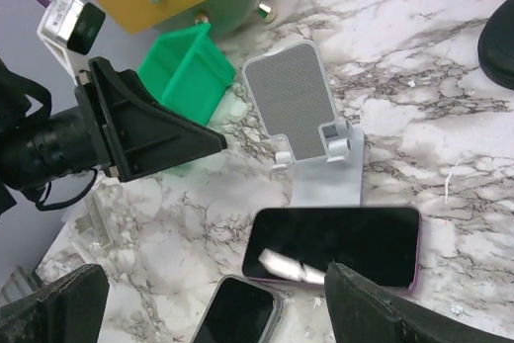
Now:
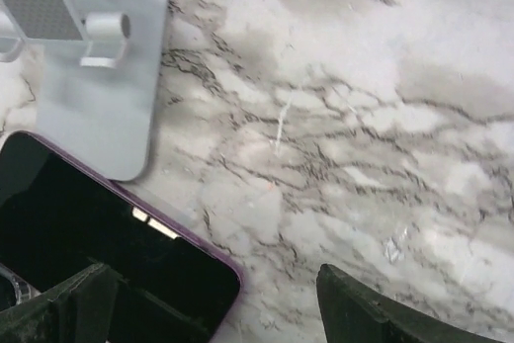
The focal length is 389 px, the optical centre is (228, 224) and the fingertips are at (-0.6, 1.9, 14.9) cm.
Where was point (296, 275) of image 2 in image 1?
[475, 275]
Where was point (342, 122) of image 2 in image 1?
[491, 176]
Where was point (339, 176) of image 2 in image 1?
[496, 207]
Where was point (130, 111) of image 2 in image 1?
[347, 195]
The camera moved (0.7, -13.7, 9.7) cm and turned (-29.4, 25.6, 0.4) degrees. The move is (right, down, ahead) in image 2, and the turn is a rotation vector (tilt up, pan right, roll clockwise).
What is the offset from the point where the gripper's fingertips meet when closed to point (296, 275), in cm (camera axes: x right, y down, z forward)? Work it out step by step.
In image 1: (475, 275)
Lens distortion: small
With the camera's turn undone = (475, 275) rotated by (29.4, -25.6, -0.4) degrees = (279, 71)
Parallax in y = 71 - 275 = -204 px
Pixels from centre = 71 - 224 = -153 px
Depth = (focal length * move down - pixels from centre * move ahead) / parallax = (389 * (-13.7) - (-153) * 9.7) / (-204) = (-5329.3 - (-1484.1)) / (-204) = -3845.2 / (-204) = 18.8 cm
Right of the camera = (x - centre x) * depth / focal length = (296 - 228) * 18.8 / 389 = 3.3 cm
Down from the camera = (y - centre y) * depth / focal length = (275 - 224) * 18.8 / 389 = 2.5 cm
Offset = (right, down, depth) - fingertips = (3.3, 2.5, 18.8) - (-0.6, 1.9, 14.9) = (3.9, 0.6, 3.9) cm
Would the fingertips close on that exact spot? no
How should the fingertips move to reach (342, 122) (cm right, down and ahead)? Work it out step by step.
In image 1: (491, 176)
Lens distortion: small
With the camera's turn undone = (491, 176) rotated by (29.4, -25.6, -0.4) degrees = (310, -33)
Parallax in y = -33 - 122 = -155 px
Pixels from centre = -33 - 224 = -257 px
Depth = (focal length * move down - pixels from centre * move ahead) / parallax = (389 * (-13.7) - (-257) * 9.7) / (-155) = (-5329.3 - (-2492.9)) / (-155) = -2836.4 / (-155) = 18.3 cm
Right of the camera = (x - centre x) * depth / focal length = (342 - 228) * 18.3 / 389 = 5.4 cm
Down from the camera = (y - centre y) * depth / focal length = (122 - 224) * 18.3 / 389 = -4.8 cm
Offset = (right, down, depth) - fingertips = (5.4, -4.8, 18.3) - (-0.6, 1.9, 14.9) = (6.0, -6.7, 3.4) cm
Would the fingertips close on that exact spot? no
